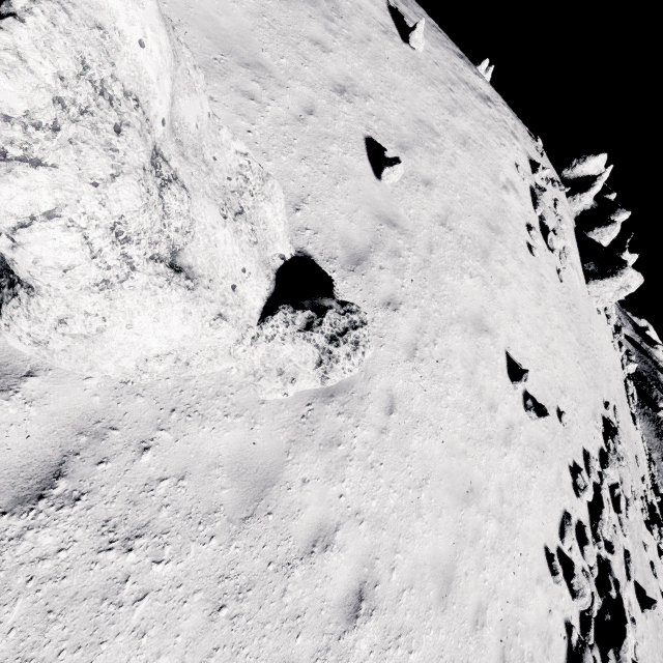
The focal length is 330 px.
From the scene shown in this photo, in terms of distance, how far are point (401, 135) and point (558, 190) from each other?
17.7 meters

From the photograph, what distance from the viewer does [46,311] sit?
9.02 ft

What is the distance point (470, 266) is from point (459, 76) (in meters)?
9.36

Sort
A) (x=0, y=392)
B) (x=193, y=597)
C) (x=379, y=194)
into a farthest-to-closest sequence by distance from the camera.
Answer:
(x=379, y=194)
(x=193, y=597)
(x=0, y=392)

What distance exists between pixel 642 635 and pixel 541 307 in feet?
40.7

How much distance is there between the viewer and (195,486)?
3.77 metres

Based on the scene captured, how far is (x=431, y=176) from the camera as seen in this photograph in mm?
9305

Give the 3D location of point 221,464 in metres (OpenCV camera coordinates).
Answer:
(-1.34, 1.61, 4.01)

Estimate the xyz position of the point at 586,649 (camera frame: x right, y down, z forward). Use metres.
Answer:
(6.34, 7.88, 8.23)

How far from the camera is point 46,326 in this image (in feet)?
9.45

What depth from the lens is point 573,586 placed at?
8641 mm

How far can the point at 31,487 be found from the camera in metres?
2.98

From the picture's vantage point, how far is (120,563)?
3.19 metres

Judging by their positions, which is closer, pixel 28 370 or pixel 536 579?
pixel 28 370

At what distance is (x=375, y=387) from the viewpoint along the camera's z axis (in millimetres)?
5965

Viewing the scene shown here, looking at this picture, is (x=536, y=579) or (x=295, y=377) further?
(x=536, y=579)

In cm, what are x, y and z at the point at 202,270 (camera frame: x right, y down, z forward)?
(-145, -68, 374)

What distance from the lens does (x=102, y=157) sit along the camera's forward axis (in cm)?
240

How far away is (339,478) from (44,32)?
537 cm

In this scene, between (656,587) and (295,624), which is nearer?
(295,624)

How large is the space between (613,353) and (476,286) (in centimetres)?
2107

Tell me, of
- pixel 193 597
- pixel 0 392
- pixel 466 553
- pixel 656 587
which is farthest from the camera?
pixel 656 587

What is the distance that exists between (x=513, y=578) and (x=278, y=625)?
19.6 ft
